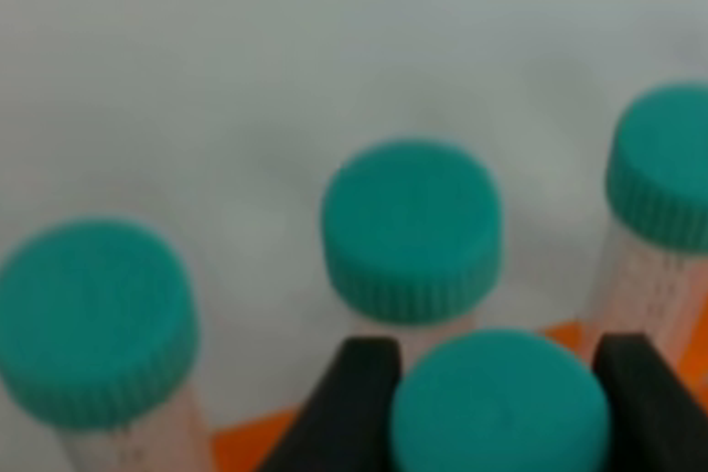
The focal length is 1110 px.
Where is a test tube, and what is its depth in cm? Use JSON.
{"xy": [498, 454], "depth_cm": 9.7}
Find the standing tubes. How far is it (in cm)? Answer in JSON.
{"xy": [412, 231], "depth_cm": 12.4}
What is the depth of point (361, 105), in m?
0.307
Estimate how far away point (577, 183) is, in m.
0.295
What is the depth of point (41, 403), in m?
0.115
